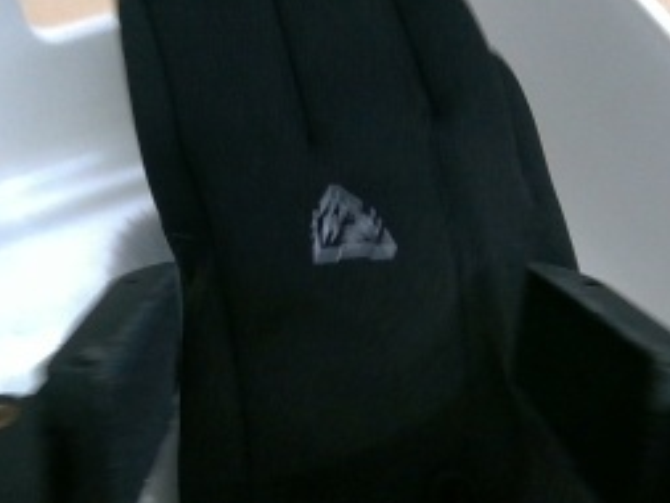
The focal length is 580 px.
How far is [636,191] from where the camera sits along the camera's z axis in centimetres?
24.9

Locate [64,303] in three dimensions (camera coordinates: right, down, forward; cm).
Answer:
(-9.3, 1.8, 19.2)

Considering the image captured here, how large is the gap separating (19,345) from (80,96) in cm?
9.1

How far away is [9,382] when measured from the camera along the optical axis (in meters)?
0.180

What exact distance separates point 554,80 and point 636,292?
0.101m

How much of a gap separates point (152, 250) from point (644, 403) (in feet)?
0.556

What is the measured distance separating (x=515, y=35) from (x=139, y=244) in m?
0.194

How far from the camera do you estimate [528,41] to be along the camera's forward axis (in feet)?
0.896

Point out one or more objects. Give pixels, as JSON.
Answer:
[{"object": "black glove", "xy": [337, 348]}, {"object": "small grey emblem", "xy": [350, 226]}]

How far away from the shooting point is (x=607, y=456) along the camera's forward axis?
0.263ft

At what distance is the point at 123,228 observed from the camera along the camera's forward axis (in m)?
0.206

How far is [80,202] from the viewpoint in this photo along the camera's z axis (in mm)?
206

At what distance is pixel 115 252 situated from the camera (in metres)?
0.202

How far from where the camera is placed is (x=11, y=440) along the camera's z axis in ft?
0.189

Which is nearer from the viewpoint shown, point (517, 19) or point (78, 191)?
point (78, 191)

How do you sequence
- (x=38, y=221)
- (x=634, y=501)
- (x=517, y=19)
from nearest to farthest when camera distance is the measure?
(x=634, y=501) < (x=38, y=221) < (x=517, y=19)

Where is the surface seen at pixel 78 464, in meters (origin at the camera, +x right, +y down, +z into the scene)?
(-0.031, 0.025, 0.066)

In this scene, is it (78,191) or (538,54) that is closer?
(78,191)
